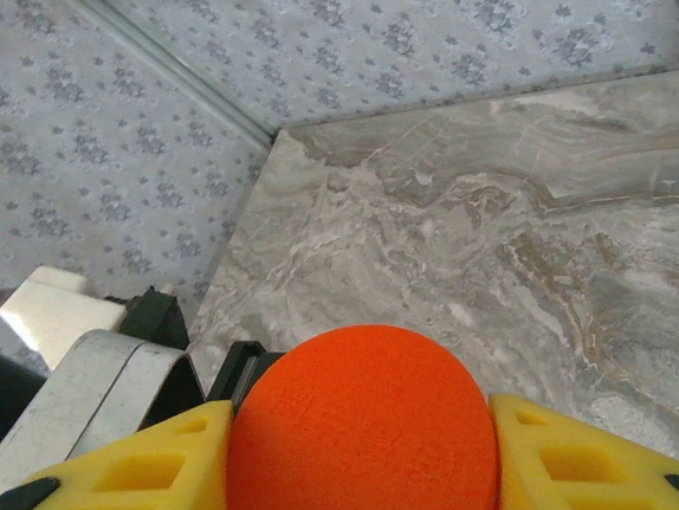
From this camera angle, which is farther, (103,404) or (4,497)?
(103,404)

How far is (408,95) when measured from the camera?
0.604 metres

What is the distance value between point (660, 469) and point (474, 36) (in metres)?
0.492

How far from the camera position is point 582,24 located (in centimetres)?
41.3

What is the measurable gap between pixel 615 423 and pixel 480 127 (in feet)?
1.091

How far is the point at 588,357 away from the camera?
13.86 inches

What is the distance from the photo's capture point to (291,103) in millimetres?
734

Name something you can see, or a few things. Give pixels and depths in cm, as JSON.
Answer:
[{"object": "round cap", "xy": [362, 424], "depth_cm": 8.1}]

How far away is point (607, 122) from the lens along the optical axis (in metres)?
0.423

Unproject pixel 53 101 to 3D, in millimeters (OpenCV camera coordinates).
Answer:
(-383, -206, 624)

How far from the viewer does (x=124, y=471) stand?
72mm

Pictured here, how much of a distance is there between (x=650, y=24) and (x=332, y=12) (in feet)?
1.033

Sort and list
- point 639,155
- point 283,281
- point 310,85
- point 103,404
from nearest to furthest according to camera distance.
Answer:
point 103,404 < point 639,155 < point 283,281 < point 310,85

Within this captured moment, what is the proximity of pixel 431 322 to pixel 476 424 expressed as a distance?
385 mm

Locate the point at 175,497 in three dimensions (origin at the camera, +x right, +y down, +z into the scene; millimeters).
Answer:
(-22, 33, 63)

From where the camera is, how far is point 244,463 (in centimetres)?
7.9

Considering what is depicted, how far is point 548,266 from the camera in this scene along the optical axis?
1.320 ft

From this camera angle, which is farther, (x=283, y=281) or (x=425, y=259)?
(x=283, y=281)
